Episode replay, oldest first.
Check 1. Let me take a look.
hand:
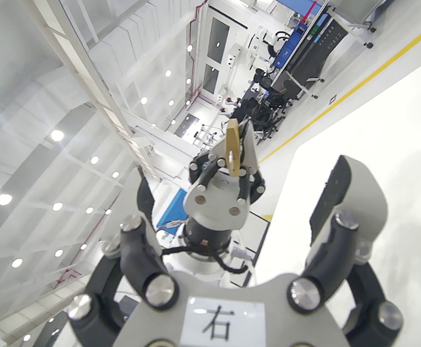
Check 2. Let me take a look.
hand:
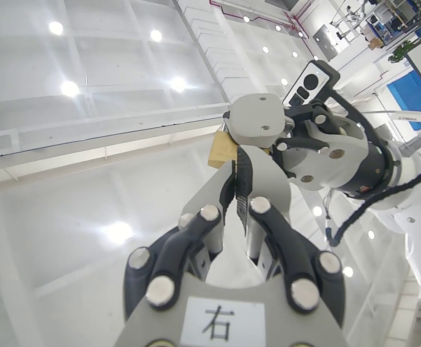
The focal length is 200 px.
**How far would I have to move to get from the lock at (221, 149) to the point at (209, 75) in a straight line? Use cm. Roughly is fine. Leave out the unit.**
436

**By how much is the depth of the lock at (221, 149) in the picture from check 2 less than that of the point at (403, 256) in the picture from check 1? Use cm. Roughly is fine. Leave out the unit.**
6

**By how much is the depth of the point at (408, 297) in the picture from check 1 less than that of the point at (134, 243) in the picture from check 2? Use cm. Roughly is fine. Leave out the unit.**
236

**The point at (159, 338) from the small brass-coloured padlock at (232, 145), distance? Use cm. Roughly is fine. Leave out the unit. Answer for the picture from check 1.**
14

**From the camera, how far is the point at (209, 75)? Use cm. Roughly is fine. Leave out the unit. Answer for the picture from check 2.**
400

